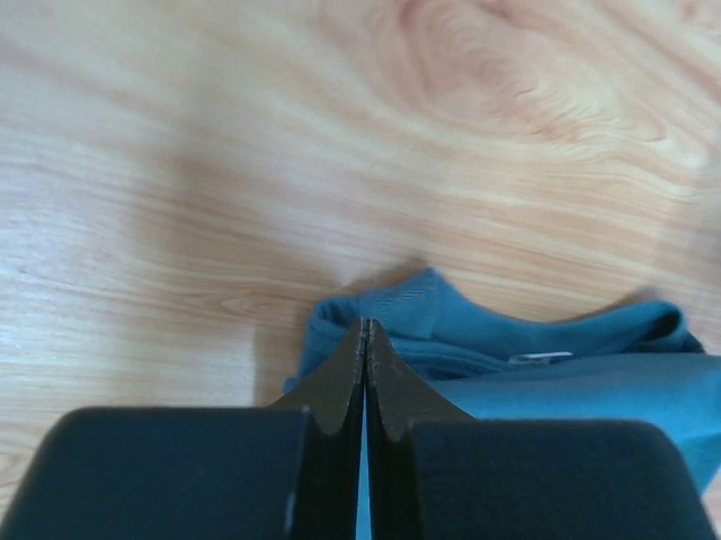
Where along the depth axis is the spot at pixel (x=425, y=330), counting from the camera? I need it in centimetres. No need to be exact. 18 centimetres
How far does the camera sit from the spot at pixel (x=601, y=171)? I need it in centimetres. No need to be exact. 20 centimetres
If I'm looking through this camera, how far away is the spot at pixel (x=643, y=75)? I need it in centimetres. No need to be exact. 19 centimetres
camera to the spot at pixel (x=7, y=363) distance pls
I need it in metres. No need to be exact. 0.12 metres
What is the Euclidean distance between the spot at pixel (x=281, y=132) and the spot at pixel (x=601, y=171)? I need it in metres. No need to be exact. 0.15 metres
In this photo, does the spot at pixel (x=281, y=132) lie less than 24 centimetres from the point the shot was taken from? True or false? true
